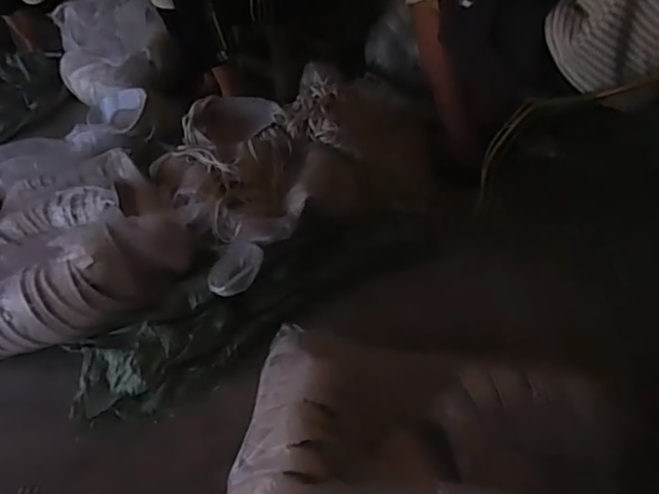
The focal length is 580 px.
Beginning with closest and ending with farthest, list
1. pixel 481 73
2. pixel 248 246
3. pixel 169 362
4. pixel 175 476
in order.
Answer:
pixel 175 476
pixel 169 362
pixel 248 246
pixel 481 73

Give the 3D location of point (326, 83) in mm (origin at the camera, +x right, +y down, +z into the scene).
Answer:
(-8, -423, 1514)

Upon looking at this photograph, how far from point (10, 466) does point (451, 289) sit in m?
0.92

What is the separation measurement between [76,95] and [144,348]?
4.115 feet

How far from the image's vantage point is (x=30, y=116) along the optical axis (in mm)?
1936

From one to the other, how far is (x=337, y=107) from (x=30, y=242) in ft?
2.56

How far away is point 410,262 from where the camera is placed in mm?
1329

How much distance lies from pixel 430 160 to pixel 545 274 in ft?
1.44

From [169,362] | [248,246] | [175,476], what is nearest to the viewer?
[175,476]

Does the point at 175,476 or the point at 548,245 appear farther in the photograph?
the point at 548,245

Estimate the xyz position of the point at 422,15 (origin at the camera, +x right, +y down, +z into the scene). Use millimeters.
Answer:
(212, -528, 1341)

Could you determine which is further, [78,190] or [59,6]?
[59,6]

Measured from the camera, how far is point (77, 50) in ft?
6.42

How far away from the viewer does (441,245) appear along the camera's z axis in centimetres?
131.7

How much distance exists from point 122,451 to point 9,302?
1.126 feet

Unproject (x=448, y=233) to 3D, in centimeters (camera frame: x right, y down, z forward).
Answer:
(26.5, -3.1, 131.1)

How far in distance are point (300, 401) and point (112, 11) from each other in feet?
5.50

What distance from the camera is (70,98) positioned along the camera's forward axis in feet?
6.60

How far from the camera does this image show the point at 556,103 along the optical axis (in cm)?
114.2

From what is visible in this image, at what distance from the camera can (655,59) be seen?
1039 mm

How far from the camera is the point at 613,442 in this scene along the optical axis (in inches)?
44.66

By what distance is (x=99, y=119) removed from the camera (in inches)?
70.53
